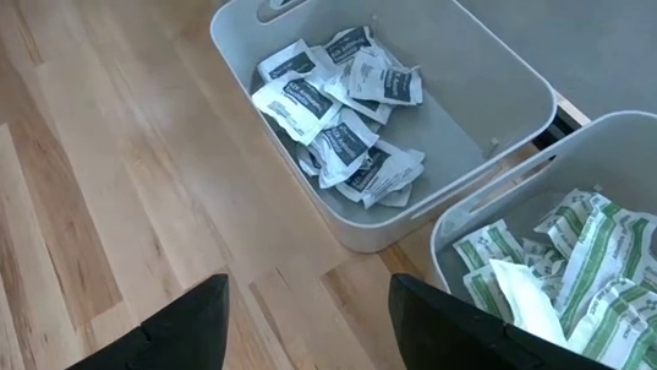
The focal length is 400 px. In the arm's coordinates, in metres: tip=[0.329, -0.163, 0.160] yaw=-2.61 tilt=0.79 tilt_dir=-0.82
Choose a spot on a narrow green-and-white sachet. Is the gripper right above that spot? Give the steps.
Narrow green-and-white sachet: pixel (614, 240)
Going straight down, the gripper lands at: (346, 349)
Gap right in the picture ≈ 0.147 m
Gap up in the picture ≈ 0.048 m
Picture right, in the arm's axes = (cos(yaw), sin(yaw)) = (cos(-2.61), sin(-2.61)) = (-0.862, -0.507)
Picture up, in the arm's axes = (-sin(yaw), cos(yaw)) = (0.507, -0.862)
Move = gap right · picture right + gap up · picture up = 0.147 · (-0.862, -0.507) + 0.048 · (0.507, -0.862) = (-0.102, -0.116) m
Goal = tip + move = (0.329, -0.163) + (-0.102, -0.116) = (0.227, -0.279) m
Length of the move = √((-0.102)² + (-0.116)²) = 0.154 m
Lined up (within 0.02 m)? 0.154 ≥ 0.02, so no
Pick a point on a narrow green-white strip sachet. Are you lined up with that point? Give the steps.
Narrow green-white strip sachet: pixel (488, 244)
Going straight down, the gripper lands at: (346, 349)
Gap right in the picture ≈ 0.089 m
Gap up in the picture ≈ 0.056 m
Picture right, in the arm's axes = (cos(yaw), sin(yaw)) = (cos(-2.61), sin(-2.61)) = (-0.862, -0.507)
Picture up, in the arm's axes = (-sin(yaw), cos(yaw)) = (0.507, -0.862)
Move = gap right · picture right + gap up · picture up = 0.089 · (-0.862, -0.507) + 0.056 · (0.507, -0.862) = (-0.048, -0.093) m
Goal = tip + move = (0.329, -0.163) + (-0.048, -0.093) = (0.281, -0.256) m
Length of the move = √((-0.048)² + (-0.093)²) = 0.105 m
Lined up (within 0.02 m)? 0.105 ≥ 0.02, so no
